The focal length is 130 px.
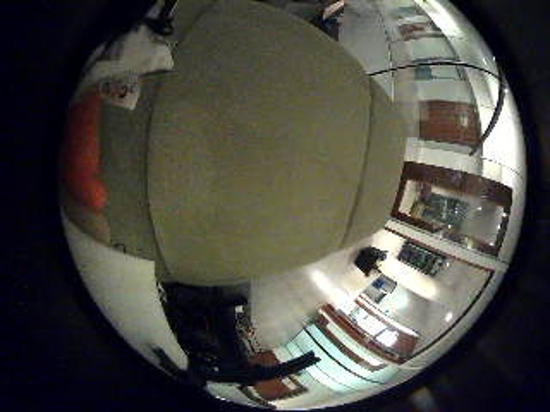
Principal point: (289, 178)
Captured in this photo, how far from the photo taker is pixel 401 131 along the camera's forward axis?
1.919 feet

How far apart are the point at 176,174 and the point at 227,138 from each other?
10.5 cm

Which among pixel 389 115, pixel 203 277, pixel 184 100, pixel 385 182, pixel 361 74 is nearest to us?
pixel 184 100

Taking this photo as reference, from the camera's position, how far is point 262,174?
237mm

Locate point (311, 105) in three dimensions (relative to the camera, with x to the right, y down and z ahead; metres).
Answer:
(0.046, -0.154, 0.261)

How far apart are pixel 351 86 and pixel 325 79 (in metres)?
0.11

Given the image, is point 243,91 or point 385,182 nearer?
point 243,91

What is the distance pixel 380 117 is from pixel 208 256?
2.303 ft

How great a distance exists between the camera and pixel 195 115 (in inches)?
6.32

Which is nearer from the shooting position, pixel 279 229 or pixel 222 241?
pixel 222 241

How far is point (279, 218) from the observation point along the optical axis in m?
0.28

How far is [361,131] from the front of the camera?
36.8cm

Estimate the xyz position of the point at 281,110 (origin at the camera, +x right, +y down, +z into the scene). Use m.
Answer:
(-0.019, -0.123, 0.230)

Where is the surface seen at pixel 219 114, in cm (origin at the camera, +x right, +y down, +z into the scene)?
(-11.7, -9.9, 17.9)

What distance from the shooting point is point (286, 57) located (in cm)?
20.7

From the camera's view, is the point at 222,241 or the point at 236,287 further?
the point at 236,287

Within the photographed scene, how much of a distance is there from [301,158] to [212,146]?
6.88 inches

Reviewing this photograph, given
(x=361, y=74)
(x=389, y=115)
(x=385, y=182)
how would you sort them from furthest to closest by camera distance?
(x=385, y=182) → (x=389, y=115) → (x=361, y=74)

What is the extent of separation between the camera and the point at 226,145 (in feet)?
0.64

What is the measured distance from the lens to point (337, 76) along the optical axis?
11.09 inches

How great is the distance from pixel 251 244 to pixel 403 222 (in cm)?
185.4

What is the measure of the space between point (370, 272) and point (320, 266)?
91.1 cm

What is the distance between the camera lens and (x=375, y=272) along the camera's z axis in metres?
1.39
